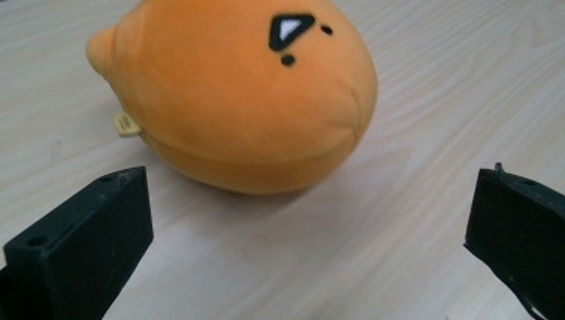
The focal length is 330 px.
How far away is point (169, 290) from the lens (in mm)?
163

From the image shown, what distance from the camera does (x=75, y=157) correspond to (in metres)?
0.208

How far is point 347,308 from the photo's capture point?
0.162 meters

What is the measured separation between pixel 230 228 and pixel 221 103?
0.080m

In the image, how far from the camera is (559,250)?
0.061 metres

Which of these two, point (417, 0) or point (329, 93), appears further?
point (417, 0)

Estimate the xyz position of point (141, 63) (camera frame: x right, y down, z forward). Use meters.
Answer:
(-0.063, -0.043, 0.143)

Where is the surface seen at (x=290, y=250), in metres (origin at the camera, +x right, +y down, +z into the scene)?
(0.004, 0.050, 0.179)

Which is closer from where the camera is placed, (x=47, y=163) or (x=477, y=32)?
(x=47, y=163)

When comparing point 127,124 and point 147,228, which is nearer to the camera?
point 147,228

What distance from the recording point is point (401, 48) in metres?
0.295

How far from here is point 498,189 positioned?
0.074 metres

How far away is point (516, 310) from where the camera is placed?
16.6 cm

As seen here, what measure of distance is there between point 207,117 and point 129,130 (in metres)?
0.049

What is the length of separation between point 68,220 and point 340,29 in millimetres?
127

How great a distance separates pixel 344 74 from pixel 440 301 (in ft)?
0.413

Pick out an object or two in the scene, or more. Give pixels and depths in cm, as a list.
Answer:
- toy (238, 94): 13.3 cm

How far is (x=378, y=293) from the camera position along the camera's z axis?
6.59 inches
